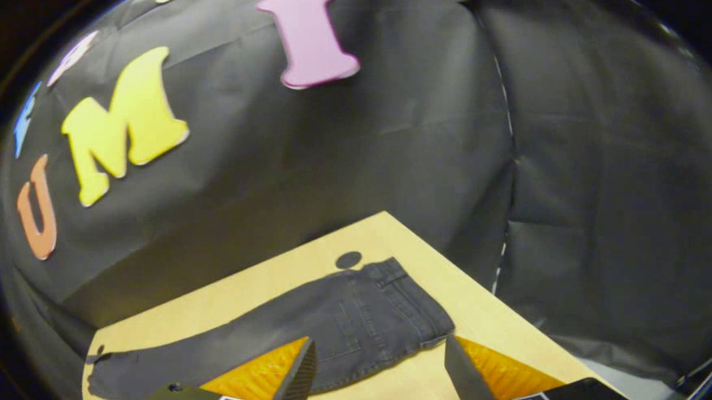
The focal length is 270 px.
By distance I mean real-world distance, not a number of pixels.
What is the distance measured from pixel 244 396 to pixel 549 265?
2.839ft

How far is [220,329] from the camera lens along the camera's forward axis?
0.34m

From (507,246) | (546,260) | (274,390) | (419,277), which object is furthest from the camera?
(507,246)

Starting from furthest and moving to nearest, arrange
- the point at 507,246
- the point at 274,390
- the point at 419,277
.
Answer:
the point at 507,246, the point at 419,277, the point at 274,390

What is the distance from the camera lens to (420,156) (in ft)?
1.93

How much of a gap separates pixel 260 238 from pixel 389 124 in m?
0.41

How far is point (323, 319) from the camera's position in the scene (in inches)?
12.28

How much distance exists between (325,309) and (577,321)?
2.935 feet

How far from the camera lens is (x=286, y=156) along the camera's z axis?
511 millimetres

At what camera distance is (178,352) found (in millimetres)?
290

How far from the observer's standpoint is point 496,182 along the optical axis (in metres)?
0.63

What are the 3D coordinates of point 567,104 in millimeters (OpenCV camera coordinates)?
(482, -288, 423)

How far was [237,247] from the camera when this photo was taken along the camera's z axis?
1.767 ft

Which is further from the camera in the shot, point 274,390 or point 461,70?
point 461,70

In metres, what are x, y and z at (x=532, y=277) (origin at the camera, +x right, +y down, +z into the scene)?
(0.586, 0.270, 0.677)

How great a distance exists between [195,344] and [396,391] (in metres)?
0.34

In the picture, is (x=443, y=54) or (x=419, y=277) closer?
(x=419, y=277)

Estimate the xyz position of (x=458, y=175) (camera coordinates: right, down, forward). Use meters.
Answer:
(0.250, -0.074, 0.605)

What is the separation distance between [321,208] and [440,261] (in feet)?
0.99

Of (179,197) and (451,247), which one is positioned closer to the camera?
(179,197)

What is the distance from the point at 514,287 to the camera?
2.439ft

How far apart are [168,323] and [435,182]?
0.74m

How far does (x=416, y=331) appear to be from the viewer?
9.72 inches
